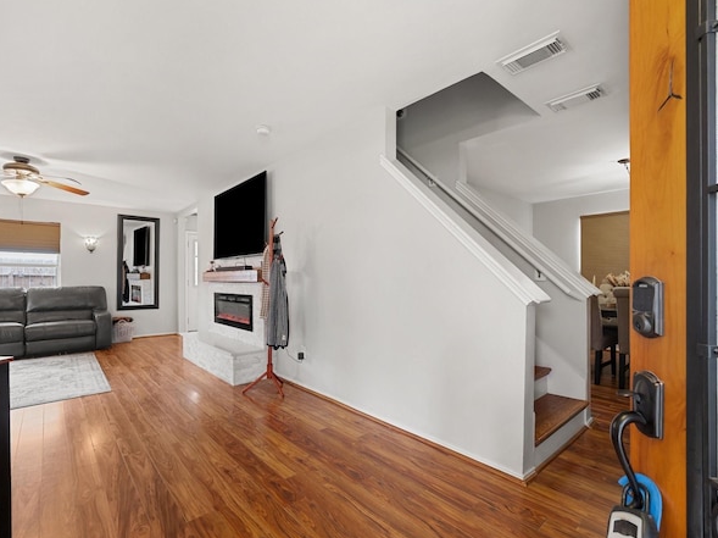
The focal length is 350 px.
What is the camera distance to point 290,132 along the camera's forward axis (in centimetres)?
332

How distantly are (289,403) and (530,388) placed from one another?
2.09 meters

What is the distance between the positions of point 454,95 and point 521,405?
2817mm

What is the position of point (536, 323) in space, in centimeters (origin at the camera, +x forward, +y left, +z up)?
(310, -158, -48)

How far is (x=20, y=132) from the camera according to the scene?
3317 mm

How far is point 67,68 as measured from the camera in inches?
91.2

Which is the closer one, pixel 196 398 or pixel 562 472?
pixel 562 472

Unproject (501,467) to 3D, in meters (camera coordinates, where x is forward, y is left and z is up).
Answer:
(2.07, -0.84, -1.17)

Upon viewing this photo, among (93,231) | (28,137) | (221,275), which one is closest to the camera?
(28,137)

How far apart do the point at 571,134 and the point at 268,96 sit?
2.83 meters

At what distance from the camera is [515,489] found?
1913 millimetres

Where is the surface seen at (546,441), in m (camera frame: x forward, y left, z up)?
(2.22, -1.19, -1.09)

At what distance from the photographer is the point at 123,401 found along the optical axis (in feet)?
10.9

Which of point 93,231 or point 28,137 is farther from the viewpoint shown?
point 93,231

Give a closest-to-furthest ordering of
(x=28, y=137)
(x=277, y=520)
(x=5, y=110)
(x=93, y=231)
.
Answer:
1. (x=277, y=520)
2. (x=5, y=110)
3. (x=28, y=137)
4. (x=93, y=231)

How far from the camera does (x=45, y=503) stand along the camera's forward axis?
183 cm

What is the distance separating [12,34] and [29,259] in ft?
18.5

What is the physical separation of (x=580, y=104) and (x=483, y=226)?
1.21m

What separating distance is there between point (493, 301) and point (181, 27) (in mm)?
2362

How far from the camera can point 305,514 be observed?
173cm

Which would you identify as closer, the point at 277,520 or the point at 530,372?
the point at 277,520

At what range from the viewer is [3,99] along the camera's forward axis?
2712mm

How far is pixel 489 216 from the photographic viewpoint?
3.33m
